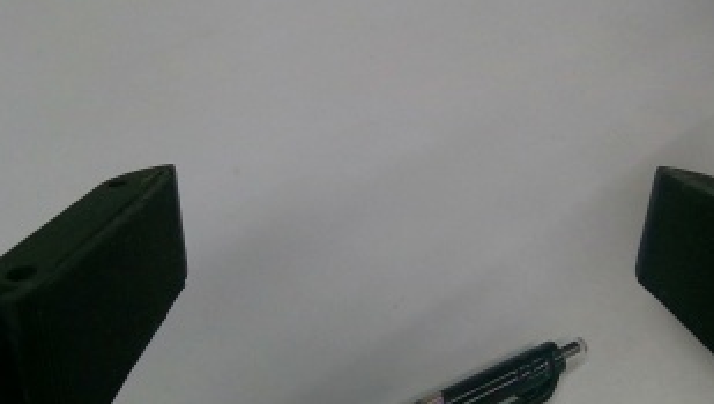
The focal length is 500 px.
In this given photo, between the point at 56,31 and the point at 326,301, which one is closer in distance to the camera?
the point at 326,301

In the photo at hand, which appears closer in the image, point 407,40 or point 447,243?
point 447,243

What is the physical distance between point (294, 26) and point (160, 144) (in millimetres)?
90

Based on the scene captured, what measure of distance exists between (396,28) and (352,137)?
7.5 cm

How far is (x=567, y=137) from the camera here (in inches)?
8.80

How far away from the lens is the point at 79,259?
0.070 meters

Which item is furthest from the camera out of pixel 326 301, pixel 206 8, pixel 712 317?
pixel 206 8

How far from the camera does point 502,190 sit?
20.4cm

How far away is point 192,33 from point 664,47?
250 mm

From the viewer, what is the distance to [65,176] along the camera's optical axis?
0.186m

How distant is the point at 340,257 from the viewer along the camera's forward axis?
0.181 meters

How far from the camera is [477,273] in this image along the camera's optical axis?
0.602ft

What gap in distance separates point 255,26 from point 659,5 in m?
0.239

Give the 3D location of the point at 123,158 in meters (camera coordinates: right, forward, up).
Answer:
(-0.088, 0.193, 0.017)

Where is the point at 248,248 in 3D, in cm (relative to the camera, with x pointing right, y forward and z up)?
(-3.8, 17.9, -1.6)

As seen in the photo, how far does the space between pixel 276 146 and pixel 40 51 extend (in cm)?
11.1

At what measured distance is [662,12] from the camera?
11.21 inches

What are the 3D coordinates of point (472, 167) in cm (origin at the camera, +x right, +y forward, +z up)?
(4.9, 20.9, 1.5)

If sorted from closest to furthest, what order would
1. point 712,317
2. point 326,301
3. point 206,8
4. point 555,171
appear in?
point 712,317, point 326,301, point 555,171, point 206,8

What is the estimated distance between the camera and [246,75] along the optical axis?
0.222m

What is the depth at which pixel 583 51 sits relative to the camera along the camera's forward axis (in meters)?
0.257

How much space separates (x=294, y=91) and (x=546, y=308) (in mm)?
136

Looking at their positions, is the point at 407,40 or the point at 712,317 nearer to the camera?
the point at 712,317
